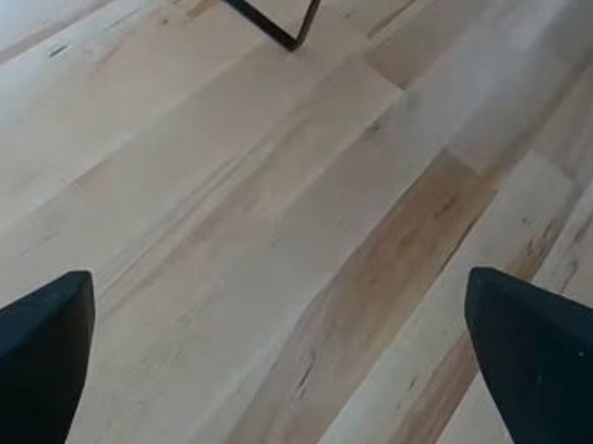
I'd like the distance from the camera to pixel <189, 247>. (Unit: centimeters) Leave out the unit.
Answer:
29.6
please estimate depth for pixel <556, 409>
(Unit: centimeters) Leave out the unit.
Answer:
8.7
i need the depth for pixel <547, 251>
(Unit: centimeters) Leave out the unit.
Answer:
36.6
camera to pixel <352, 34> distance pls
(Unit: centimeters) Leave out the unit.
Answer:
40.8
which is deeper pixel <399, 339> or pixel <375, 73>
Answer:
pixel <375, 73>
